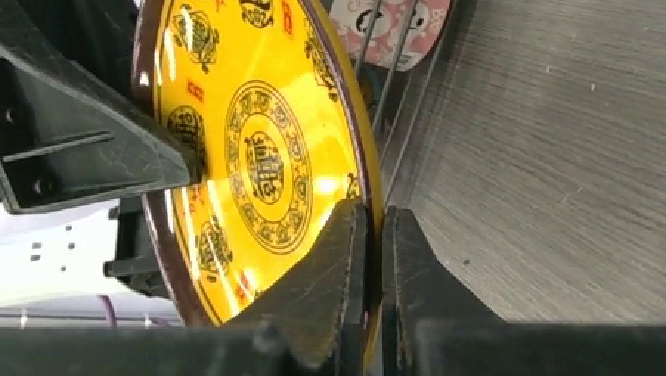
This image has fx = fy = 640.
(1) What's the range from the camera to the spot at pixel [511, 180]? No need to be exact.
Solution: roughly 34 centimeters
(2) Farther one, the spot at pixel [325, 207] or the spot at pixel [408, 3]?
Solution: the spot at pixel [408, 3]
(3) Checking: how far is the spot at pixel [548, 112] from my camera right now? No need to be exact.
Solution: roughly 32 centimeters
